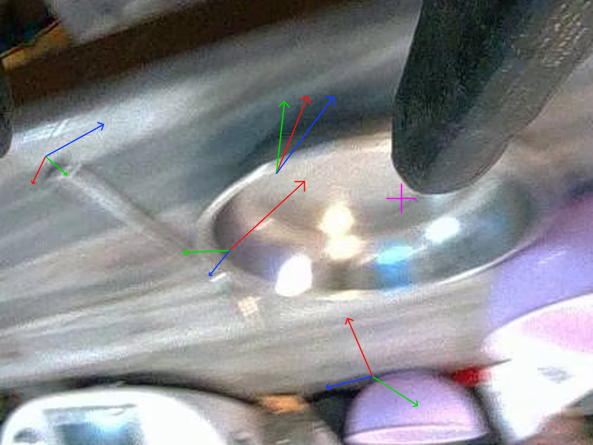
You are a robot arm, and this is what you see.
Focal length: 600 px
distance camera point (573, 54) Around 65 millimeters.
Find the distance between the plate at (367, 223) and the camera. 329 millimeters.
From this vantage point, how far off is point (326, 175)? It's 292 millimeters away.
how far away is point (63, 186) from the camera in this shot Close to 293 millimeters.
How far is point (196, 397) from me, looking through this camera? 655 millimeters, roughly.
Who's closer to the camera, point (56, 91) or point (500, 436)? Point (56, 91), I think.
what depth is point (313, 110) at 251 millimeters or so.
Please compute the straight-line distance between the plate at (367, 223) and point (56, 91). It's about 174 millimeters.
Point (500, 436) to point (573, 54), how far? 708 millimeters
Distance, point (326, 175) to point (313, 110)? About 48 millimeters.
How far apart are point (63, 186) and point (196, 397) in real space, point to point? Around 419 millimeters.
